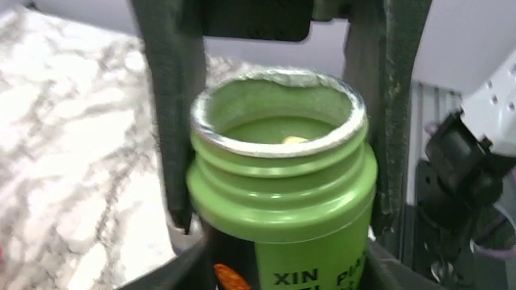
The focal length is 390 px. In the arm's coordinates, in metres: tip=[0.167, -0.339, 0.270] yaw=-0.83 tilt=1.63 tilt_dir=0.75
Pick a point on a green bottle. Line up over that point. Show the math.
Green bottle: pixel (283, 206)
Spot straight below the gripper: (287, 247)
Offset right in the picture: about -0.006 m
Offset up in the picture: about -0.034 m (as if seen from straight overhead; perspective puts the point's pixel above the landing spot)
Picture right, in the arm's axes = (cos(yaw), sin(yaw)) = (cos(-0.83), sin(-0.83)) = (0.675, -0.738)
Picture up, in the arm's axes = (-sin(yaw), cos(yaw)) = (0.738, 0.675)
Move = offset right * picture right + offset up * picture up = -0.006 * (0.675, -0.738) + (-0.034) * (0.738, 0.675) = (-0.029, -0.019) m
New position = tip + move = (0.167, -0.339) + (-0.029, -0.019) = (0.138, -0.358) m
Length of the move = sqrt((-0.029)^2 + (-0.019)^2) = 0.035 m
Lined up to begin with (within 0.02 m)? 0.035 >= 0.02, so no
